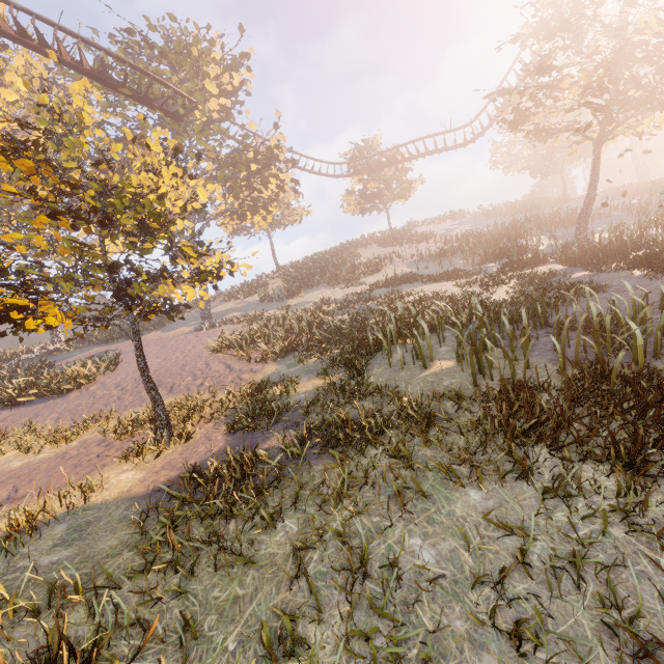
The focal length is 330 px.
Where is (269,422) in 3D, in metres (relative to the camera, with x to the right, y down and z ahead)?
(-1.28, 1.86, 6.79)

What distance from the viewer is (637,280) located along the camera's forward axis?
37.5 ft

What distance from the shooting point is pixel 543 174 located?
45875mm

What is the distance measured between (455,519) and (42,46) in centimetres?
2503

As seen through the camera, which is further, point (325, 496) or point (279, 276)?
point (279, 276)

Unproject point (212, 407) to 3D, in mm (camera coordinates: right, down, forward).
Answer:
(-3155, 1981, 8742)

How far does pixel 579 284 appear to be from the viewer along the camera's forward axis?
12531 millimetres

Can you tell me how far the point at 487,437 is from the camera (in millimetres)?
4473

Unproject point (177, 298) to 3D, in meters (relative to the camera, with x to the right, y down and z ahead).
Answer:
(-3.40, -0.74, 7.33)

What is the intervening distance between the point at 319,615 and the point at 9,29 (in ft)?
86.5

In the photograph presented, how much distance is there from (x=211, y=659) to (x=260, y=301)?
2794 cm

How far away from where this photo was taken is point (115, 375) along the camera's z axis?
1465 cm

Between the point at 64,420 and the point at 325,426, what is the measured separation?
10.3 meters

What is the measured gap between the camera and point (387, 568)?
125 inches

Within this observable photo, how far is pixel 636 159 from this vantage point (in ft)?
152

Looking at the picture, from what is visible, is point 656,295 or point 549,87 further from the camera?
point 549,87

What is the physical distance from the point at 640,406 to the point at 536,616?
3465 millimetres

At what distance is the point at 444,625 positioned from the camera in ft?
8.91

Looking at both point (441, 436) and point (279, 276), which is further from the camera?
point (279, 276)

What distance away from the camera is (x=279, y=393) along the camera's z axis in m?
8.77

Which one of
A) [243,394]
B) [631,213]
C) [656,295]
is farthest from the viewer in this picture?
[631,213]

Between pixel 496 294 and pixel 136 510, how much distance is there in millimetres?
14504

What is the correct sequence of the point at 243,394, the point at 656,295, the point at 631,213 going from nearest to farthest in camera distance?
the point at 243,394 < the point at 656,295 < the point at 631,213
